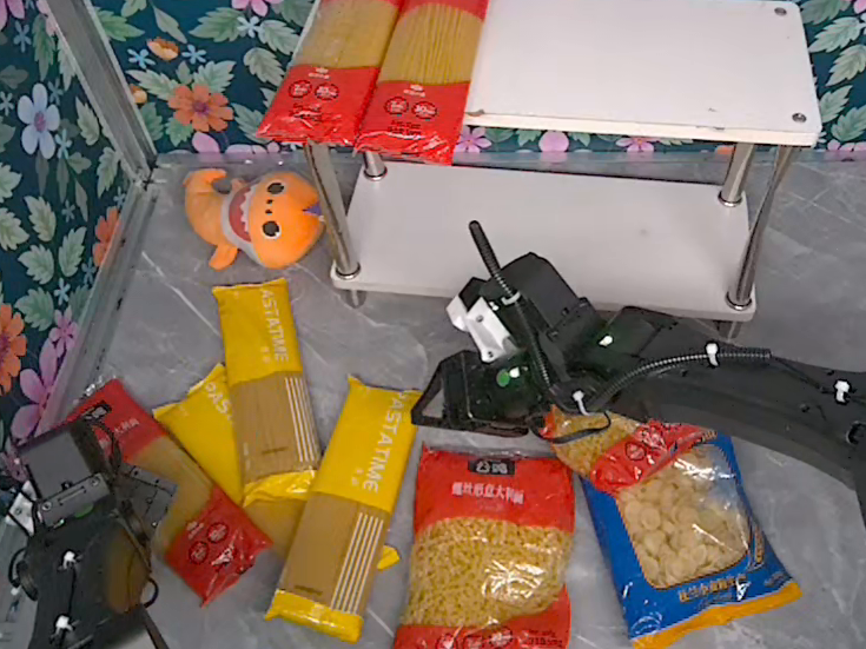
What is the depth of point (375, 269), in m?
1.060
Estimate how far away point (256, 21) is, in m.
1.095
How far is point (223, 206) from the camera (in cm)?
109.2
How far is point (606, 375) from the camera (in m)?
0.652
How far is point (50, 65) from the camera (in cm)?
105.6
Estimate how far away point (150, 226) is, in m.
1.186
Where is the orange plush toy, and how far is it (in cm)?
(276, 218), 105.2 cm
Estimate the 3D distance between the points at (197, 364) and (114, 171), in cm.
37.1
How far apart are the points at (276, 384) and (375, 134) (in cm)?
38.1
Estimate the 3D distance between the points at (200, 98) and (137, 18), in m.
0.143
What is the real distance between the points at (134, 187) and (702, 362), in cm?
97.2
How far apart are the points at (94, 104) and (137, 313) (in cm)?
30.0
